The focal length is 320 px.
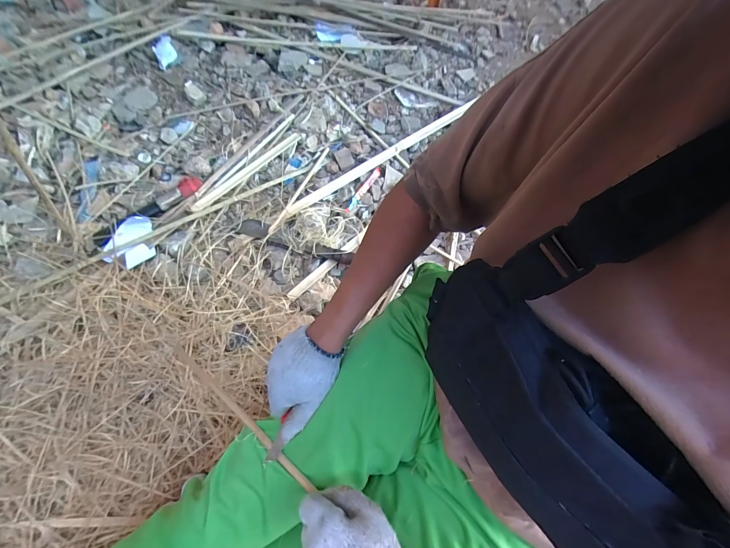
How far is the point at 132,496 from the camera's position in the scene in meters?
0.577

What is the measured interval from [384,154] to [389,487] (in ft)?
2.686

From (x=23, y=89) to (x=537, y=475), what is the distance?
1.715 meters

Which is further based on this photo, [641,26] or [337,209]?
[337,209]

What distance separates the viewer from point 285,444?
0.411 metres

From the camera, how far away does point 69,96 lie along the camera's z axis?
1.057 metres

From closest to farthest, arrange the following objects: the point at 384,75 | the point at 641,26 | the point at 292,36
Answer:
1. the point at 641,26
2. the point at 384,75
3. the point at 292,36

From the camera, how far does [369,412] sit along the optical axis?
411 millimetres

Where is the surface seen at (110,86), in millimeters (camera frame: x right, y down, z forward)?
(-892, -656, 1111)

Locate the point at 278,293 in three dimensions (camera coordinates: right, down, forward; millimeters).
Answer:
(-213, 48, 783)

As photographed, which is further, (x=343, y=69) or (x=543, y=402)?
(x=343, y=69)

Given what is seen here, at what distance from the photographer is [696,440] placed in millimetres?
156

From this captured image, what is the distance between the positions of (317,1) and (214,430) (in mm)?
1604

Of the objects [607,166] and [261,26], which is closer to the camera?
[607,166]

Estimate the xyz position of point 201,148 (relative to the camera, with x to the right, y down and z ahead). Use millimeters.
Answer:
(-510, -392, 988)

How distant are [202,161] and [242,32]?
71.5cm

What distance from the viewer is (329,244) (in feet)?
2.692

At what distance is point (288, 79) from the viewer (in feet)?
3.572

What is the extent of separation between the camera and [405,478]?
1.426ft

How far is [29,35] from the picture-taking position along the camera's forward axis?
1.176 m

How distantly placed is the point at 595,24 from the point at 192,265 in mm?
825

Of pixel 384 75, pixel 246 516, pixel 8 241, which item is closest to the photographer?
pixel 246 516

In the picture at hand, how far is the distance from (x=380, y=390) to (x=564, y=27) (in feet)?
5.564
